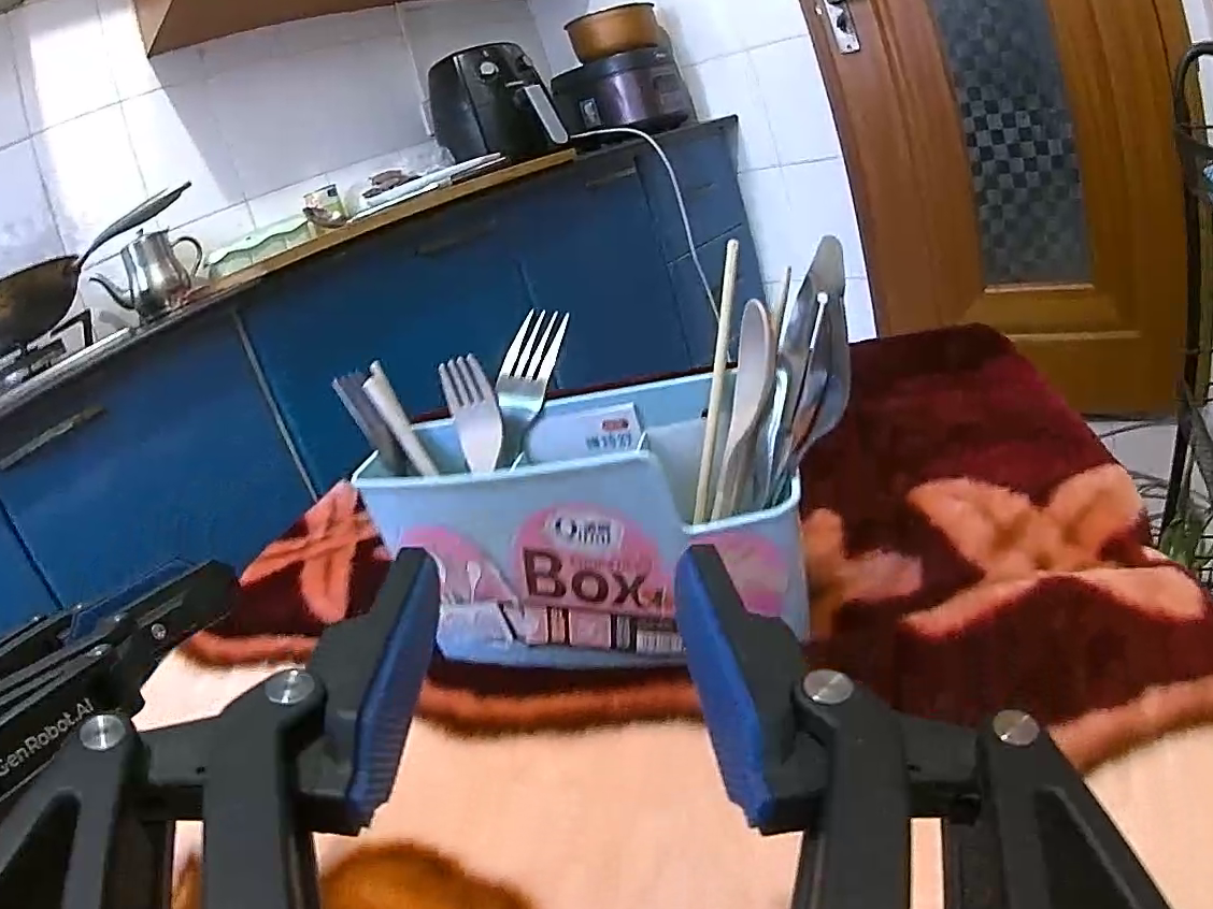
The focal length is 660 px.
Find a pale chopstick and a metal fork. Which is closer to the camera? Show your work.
Pale chopstick: pixel (726, 316), depth ≈ 27.0 cm
Metal fork: pixel (524, 379), depth ≈ 31.3 cm
Comparison: 27.0 < 31.3
Closer: pale chopstick
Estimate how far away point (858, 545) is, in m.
0.296
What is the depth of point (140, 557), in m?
0.675
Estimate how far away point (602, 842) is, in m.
0.191
